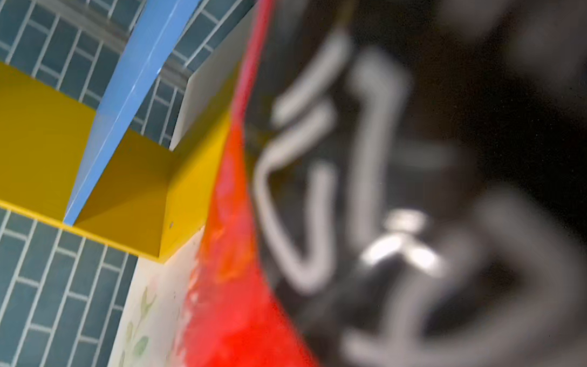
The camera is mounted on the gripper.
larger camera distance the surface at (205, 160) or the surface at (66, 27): the surface at (66, 27)
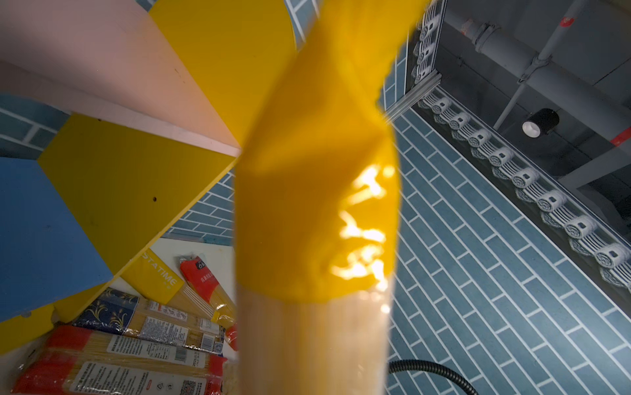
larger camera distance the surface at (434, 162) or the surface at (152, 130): the surface at (434, 162)
